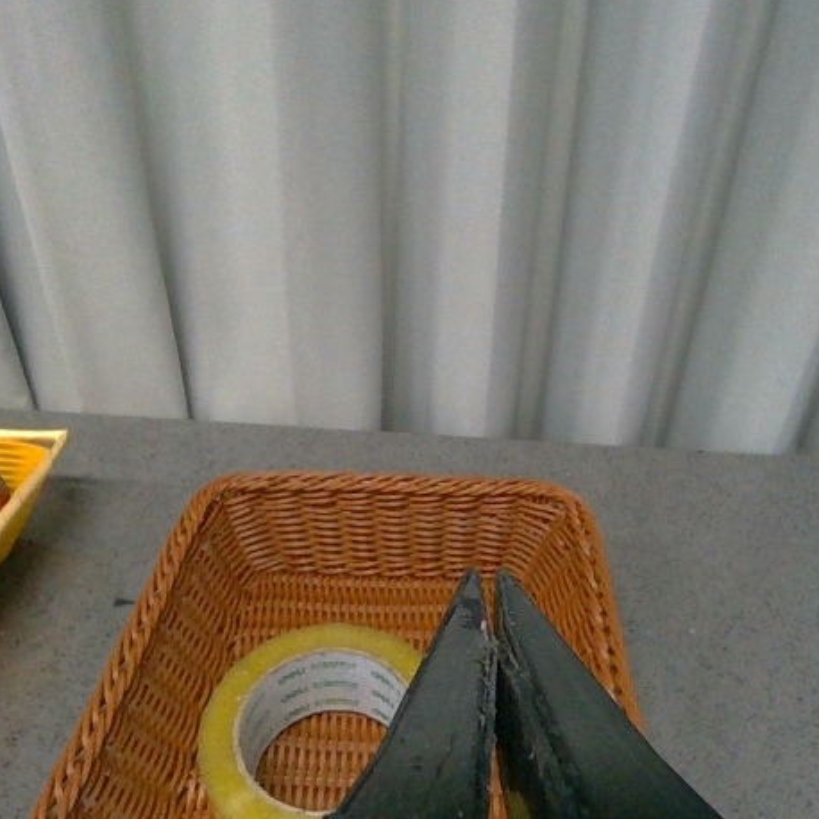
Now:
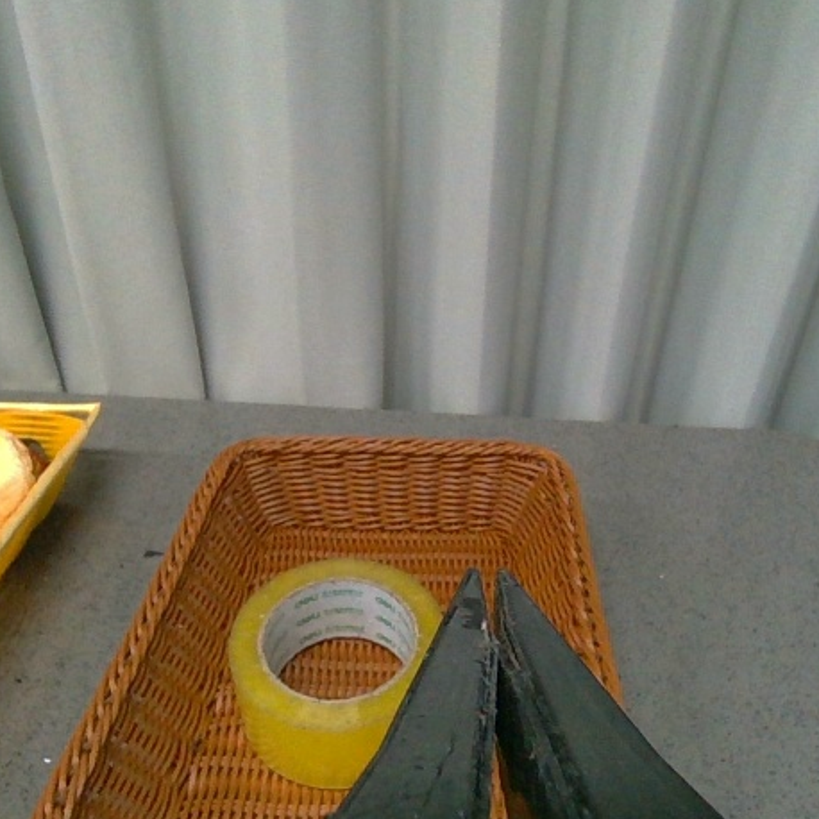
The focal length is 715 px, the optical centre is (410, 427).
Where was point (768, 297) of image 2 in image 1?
[805, 314]
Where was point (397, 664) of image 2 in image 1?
hidden
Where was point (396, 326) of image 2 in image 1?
[395, 340]
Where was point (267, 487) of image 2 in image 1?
[251, 528]
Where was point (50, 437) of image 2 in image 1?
[12, 467]
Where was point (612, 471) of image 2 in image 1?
[632, 503]
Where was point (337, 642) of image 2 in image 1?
[327, 717]
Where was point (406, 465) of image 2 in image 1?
[407, 505]
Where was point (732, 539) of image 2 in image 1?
[768, 585]
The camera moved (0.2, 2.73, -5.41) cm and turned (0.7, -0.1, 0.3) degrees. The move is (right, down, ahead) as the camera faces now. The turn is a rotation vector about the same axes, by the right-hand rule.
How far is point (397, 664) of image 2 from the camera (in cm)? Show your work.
In image 1: hidden, so can't triangulate
Depth: about 41.1 cm
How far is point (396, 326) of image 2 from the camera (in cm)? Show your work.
In image 1: (395, 340)
Lens distortion: small
With the camera's turn undone = (395, 340) rotated by (-0.7, 0.1, -0.3) degrees = (396, 349)
Parallax in y = 349 - 326 = 23 px
Pixels from centre = 349 - 427 = -78 px
Depth = (focal length * move down - pixels from centre * move ahead) / parallax = (715 * 2.73 - (-78) * (-5.41)) / 23 = (1951.95 - 421.98) / 23 = 1529.97 / 23 = 66.5 cm
